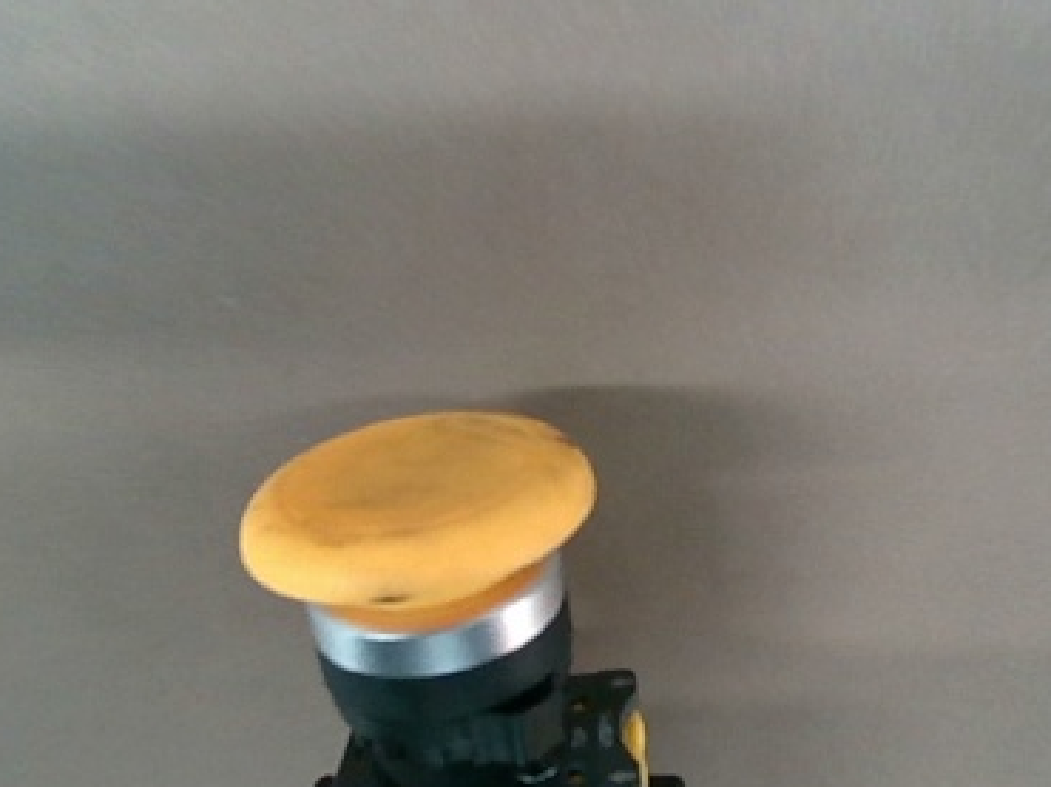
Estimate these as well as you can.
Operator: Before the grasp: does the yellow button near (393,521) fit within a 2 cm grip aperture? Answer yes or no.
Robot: No
